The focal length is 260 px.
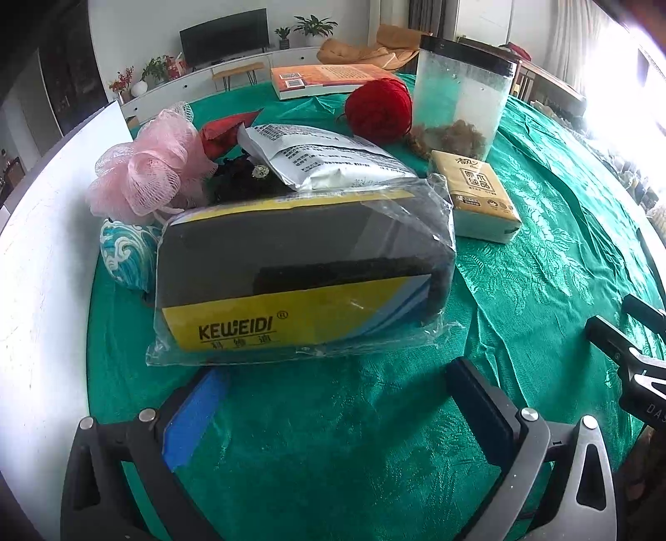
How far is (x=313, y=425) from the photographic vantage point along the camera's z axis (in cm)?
9.8

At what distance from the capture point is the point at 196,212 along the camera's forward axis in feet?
0.286

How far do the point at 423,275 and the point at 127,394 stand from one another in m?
0.159

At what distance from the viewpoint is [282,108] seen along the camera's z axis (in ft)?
0.919

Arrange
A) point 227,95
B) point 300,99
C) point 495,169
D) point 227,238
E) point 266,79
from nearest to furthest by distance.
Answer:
point 227,238 < point 495,169 < point 300,99 < point 227,95 < point 266,79

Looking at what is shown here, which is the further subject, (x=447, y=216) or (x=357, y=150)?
(x=357, y=150)

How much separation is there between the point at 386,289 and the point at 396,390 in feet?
0.172

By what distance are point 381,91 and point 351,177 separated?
137mm

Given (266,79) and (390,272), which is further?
(266,79)

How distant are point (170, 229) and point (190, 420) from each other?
0.233 feet

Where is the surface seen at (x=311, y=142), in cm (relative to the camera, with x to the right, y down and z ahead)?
(-1.4, -8.0, 12.6)

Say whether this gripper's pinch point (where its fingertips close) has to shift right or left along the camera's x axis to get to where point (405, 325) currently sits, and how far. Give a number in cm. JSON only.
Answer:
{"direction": "right", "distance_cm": 2.6}

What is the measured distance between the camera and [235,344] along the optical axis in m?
0.087

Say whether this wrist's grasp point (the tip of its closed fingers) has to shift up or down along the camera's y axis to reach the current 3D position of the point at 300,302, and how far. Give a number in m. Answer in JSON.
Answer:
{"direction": "up", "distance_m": 0.030}

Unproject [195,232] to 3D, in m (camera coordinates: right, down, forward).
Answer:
(-0.049, -0.019, 0.078)

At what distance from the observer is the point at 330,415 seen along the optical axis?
0.101m

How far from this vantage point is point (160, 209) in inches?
5.05

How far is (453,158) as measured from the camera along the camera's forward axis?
0.539ft

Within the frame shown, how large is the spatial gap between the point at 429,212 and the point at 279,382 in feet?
0.308

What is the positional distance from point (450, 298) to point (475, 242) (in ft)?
0.172

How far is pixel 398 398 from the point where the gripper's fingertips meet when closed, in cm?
4.1

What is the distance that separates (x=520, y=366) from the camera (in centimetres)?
10.8

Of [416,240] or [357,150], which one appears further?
[357,150]

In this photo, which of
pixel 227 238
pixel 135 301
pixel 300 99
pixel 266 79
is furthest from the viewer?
pixel 266 79

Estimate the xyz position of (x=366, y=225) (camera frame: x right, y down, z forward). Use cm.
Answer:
(1.0, -2.0, 8.0)

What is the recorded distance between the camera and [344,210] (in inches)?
3.21

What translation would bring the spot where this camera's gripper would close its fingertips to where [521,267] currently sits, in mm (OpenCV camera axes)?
(127, -48, 11)
